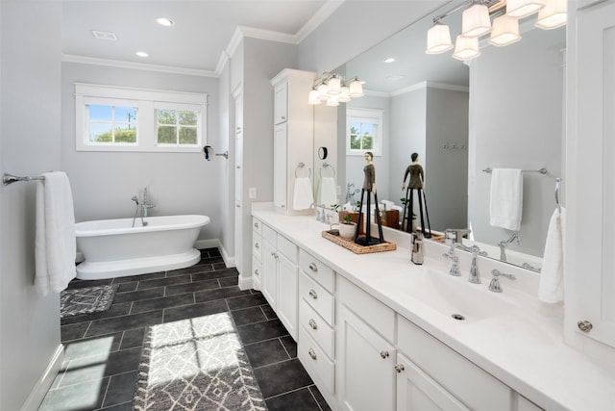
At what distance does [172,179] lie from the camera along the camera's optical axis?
5.02 meters

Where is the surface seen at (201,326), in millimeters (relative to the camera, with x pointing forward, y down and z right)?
(2705, 1027, -901)

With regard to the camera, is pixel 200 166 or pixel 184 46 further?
pixel 200 166

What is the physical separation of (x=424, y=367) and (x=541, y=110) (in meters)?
1.05

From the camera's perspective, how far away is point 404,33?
196cm

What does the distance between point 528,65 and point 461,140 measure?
1.35 ft

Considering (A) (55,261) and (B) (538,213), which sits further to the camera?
(A) (55,261)

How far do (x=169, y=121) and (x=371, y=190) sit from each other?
4164 mm

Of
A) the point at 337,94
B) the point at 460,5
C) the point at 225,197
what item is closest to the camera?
the point at 460,5

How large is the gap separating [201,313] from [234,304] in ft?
1.08

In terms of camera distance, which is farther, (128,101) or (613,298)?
(128,101)

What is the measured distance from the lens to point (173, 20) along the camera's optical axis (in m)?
3.21

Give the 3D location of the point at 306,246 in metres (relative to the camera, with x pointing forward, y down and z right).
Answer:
(1.99, 0.26, -0.01)

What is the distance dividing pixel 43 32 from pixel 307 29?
2263 millimetres

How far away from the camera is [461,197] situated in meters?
1.61

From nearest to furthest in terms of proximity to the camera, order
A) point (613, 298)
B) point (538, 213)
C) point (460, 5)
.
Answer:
point (613, 298) → point (538, 213) → point (460, 5)

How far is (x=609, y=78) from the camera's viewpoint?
80 centimetres

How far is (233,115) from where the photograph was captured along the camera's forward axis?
4129mm

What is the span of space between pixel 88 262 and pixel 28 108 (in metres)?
2.97

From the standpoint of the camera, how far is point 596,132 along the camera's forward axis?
824mm

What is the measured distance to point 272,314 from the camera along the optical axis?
2.95 m

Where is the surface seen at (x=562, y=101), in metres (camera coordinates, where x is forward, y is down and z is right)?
(1.16, -0.38, 0.92)

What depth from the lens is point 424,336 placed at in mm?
1040
